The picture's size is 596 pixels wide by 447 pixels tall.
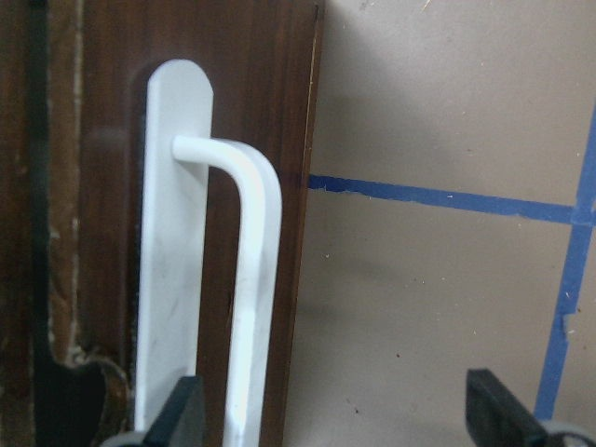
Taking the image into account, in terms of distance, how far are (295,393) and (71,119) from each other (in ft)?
0.864

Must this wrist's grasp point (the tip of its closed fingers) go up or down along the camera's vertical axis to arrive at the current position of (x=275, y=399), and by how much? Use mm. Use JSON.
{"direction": "down", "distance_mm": 60}

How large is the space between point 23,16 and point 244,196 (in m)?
0.066

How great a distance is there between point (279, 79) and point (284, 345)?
0.173 m

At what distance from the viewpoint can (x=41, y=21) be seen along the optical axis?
0.323ft

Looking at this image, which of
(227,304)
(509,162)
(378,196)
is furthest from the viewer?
(378,196)

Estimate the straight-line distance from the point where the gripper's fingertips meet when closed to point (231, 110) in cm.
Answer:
11.3

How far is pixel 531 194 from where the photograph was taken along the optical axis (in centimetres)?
24.0

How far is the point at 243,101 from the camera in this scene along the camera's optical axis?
0.184m

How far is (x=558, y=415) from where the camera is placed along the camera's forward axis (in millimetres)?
249

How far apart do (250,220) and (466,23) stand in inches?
7.69

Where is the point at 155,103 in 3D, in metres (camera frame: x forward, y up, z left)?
(0.120, 0.032, 0.041)

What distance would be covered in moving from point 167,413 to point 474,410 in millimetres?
96

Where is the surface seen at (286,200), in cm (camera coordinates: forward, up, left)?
(25.7, 1.2, 1.0)

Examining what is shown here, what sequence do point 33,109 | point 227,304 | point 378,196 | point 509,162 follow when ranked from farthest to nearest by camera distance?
point 378,196
point 509,162
point 227,304
point 33,109

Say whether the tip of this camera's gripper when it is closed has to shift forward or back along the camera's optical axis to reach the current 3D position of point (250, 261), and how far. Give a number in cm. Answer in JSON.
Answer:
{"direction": "back", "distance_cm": 3.7}

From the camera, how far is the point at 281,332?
283 millimetres

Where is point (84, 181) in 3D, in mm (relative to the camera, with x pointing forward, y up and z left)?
(106, 10, 54)

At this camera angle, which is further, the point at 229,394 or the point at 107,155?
the point at 229,394

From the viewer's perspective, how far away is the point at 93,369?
128mm

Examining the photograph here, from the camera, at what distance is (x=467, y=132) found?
0.816 ft

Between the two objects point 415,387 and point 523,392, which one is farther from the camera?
point 415,387

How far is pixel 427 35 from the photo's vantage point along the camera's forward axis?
250mm

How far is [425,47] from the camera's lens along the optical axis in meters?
0.251

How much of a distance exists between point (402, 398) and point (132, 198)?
0.233m

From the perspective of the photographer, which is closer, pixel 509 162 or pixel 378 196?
pixel 509 162

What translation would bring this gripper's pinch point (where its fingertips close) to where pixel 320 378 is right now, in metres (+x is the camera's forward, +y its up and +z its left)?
(0.144, -0.051, -0.001)
